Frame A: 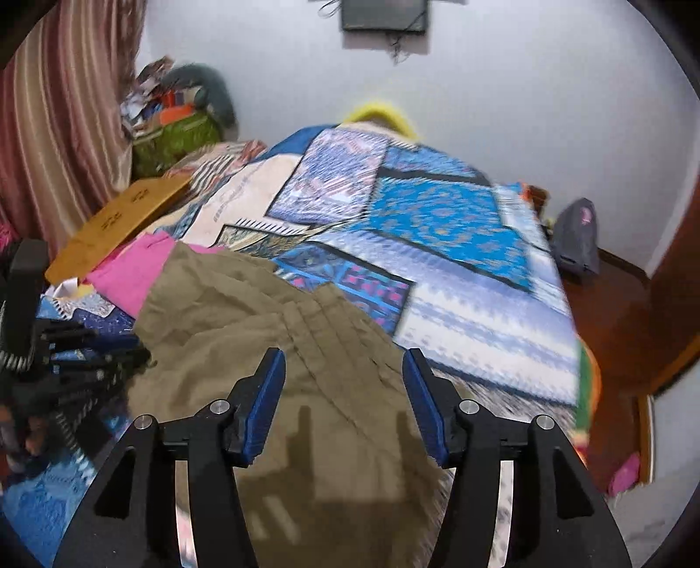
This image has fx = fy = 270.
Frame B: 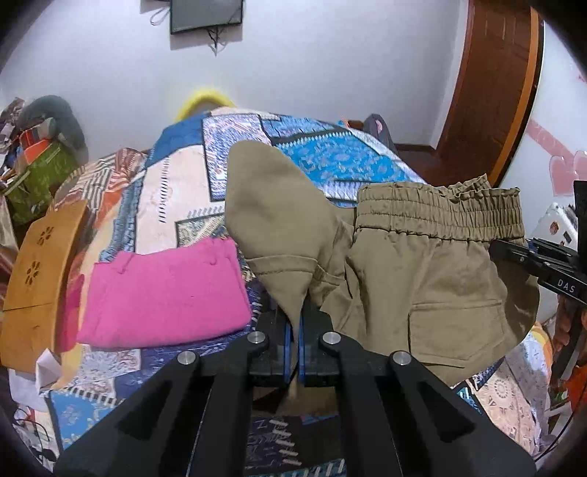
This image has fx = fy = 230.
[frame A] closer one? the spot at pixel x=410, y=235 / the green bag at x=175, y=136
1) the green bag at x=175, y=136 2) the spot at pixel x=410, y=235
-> 2
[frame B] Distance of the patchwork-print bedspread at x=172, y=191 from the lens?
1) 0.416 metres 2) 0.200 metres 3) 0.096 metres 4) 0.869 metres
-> 1
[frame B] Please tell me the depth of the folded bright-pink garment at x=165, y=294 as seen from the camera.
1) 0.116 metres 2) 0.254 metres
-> 2
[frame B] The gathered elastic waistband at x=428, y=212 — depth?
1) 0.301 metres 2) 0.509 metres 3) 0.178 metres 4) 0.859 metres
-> 3
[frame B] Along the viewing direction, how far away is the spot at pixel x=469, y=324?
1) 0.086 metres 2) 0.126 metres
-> 2
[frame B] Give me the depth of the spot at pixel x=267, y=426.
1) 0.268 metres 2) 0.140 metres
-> 2
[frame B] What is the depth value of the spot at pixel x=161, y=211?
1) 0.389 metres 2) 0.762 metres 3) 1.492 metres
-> 1
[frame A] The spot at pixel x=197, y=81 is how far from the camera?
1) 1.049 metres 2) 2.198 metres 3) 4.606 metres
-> 1
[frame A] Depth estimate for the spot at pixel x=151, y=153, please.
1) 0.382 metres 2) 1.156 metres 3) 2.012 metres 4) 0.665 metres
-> 2
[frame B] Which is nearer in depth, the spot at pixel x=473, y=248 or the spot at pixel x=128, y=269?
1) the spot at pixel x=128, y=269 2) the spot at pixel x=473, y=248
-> 2
